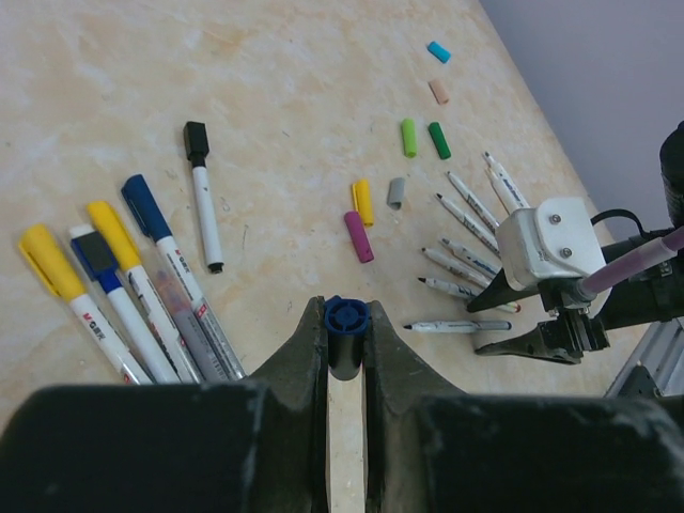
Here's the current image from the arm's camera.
Operator: Does the blue cap at pixel (136, 192) measure less than 2.7cm from side to side?
Options: No | Yes
Robot: Yes
Operator: What depth does the camera see the blue-capped pen at pixel (89, 245) at?
Options: 21.4cm | 36.0cm | 60.6cm | 101.9cm
Robot: 21.4cm
Operator: i need the depth for the slim white pen barrel at pixel (83, 307)
Options: 98.2cm | 214.8cm | 20.5cm | 44.9cm
Robot: 20.5cm
